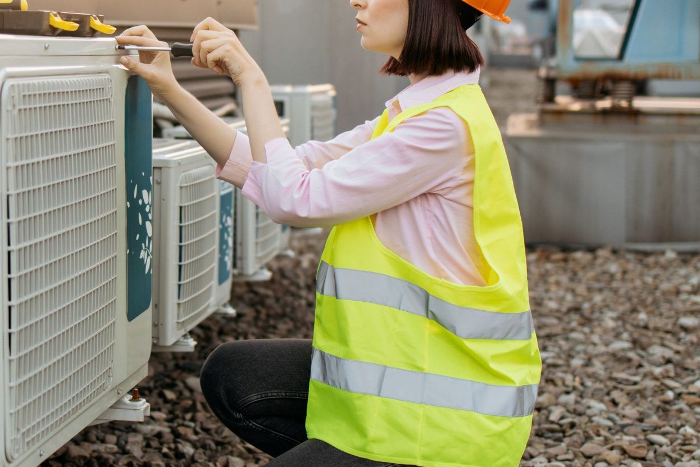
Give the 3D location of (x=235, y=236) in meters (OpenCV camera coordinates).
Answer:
(-0.40, 0.01, 4.10)

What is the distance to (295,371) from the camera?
2624mm

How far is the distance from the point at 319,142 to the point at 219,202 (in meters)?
0.91

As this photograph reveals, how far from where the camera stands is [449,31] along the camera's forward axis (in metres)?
2.34

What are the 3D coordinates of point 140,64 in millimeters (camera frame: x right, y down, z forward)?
(-413, -333, 2321)

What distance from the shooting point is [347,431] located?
2299mm

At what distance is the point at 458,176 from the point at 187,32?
3.22 metres

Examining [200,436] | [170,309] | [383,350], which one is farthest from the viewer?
[200,436]

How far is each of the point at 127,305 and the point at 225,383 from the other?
11.5 inches

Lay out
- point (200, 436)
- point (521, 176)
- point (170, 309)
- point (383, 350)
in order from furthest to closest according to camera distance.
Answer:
point (521, 176) → point (200, 436) → point (170, 309) → point (383, 350)

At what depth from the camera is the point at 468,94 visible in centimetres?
234

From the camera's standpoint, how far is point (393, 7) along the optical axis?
7.74 ft

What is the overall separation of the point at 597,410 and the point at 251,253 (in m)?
1.28

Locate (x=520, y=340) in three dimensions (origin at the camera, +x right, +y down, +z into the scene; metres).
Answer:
(0.33, 0.21, 2.33)

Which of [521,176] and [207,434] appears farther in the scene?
[521,176]

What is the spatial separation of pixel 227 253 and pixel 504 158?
4.75 feet

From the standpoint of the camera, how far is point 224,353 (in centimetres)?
267

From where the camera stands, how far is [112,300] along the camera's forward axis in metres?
2.40

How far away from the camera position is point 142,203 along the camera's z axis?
255 cm

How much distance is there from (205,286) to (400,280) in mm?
1137

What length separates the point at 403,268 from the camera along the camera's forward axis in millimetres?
2270

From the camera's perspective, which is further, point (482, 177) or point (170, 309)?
point (170, 309)

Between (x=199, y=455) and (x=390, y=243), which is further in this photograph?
(x=199, y=455)
